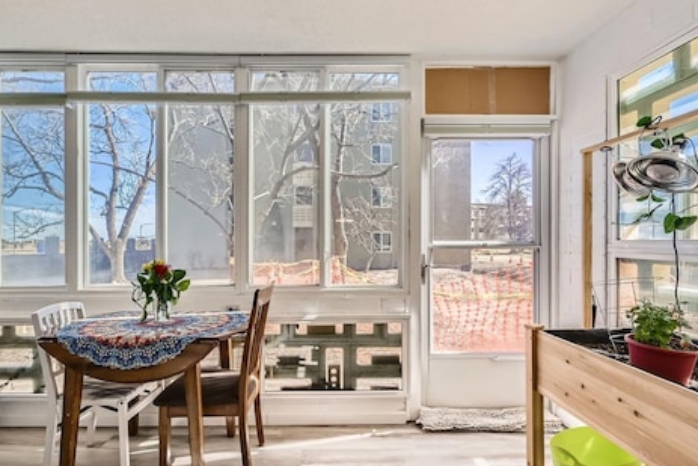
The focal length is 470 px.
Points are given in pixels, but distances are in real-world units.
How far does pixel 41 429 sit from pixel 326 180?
241 cm

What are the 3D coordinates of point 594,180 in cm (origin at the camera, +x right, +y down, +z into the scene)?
(143, -31, 281)

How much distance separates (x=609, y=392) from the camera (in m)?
1.64

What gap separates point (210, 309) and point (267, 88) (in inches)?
59.2

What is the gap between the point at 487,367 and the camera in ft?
10.4

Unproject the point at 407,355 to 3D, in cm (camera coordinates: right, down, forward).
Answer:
(38, 80, 307)

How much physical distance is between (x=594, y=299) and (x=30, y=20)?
3.37m

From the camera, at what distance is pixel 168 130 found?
120 inches

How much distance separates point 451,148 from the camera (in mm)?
3211

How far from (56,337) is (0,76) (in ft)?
6.51

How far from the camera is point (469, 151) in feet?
10.6

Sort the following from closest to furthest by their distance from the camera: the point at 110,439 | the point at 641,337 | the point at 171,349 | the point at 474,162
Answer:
the point at 641,337
the point at 171,349
the point at 110,439
the point at 474,162

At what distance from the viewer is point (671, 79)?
7.55 ft

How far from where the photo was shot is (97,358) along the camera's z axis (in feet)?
6.59

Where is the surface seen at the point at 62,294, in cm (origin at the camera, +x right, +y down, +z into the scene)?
(-185, 40, 295)

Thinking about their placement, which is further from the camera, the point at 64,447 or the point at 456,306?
the point at 456,306

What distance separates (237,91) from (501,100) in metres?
1.75

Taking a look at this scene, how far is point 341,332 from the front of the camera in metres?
3.07

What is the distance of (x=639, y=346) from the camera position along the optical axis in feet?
5.40

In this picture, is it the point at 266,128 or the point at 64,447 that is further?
the point at 266,128

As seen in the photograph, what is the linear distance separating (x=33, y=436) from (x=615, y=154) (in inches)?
148

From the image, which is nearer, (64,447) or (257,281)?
(64,447)

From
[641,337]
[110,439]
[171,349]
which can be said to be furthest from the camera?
[110,439]
